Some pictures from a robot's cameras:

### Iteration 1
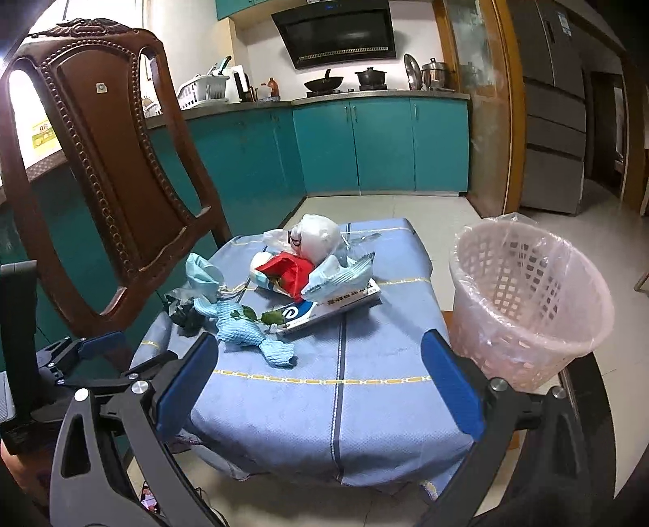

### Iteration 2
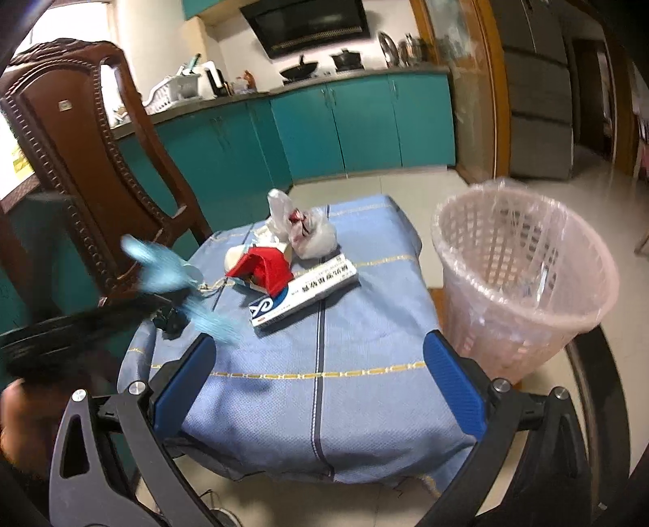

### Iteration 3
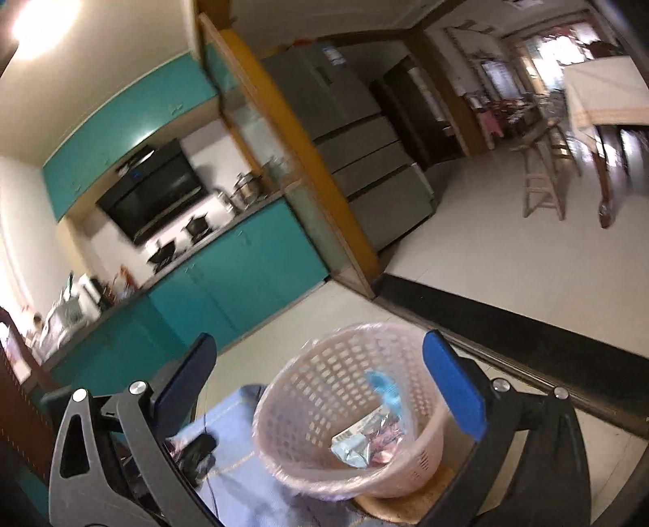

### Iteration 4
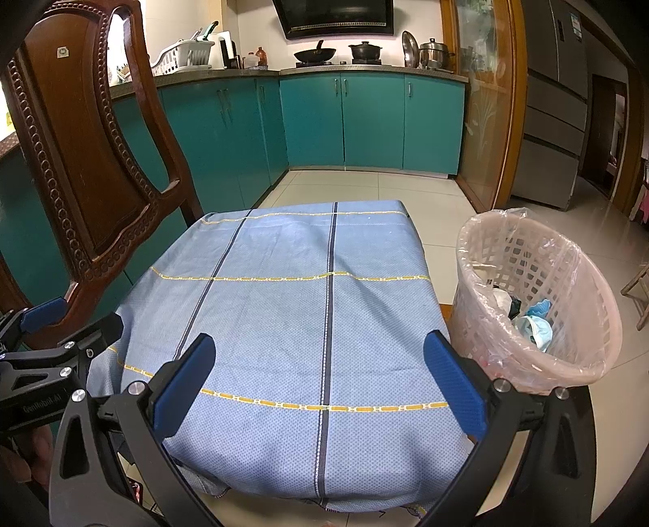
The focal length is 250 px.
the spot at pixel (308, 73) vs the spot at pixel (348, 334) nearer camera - the spot at pixel (348, 334)
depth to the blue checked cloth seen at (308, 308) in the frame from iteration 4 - 0.270 m
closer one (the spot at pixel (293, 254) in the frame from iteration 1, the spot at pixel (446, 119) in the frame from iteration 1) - the spot at pixel (293, 254) in the frame from iteration 1
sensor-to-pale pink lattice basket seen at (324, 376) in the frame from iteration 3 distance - 0.412 m
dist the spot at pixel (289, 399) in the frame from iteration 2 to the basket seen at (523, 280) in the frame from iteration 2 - 0.443 m
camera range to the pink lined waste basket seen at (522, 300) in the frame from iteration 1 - 0.370 m
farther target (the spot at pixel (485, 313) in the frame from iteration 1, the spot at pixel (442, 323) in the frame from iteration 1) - the spot at pixel (442, 323) in the frame from iteration 1
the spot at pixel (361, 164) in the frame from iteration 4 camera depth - 1.697 m
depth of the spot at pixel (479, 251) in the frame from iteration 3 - 1.190 m
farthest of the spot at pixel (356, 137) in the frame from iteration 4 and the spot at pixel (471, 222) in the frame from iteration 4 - the spot at pixel (356, 137) in the frame from iteration 4
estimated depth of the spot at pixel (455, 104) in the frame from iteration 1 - 1.272 m
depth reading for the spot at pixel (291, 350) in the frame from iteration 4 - 0.232 m
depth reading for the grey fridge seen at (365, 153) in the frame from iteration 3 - 1.741 m
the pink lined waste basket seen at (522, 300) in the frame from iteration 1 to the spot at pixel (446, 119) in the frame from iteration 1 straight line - 1.519 m
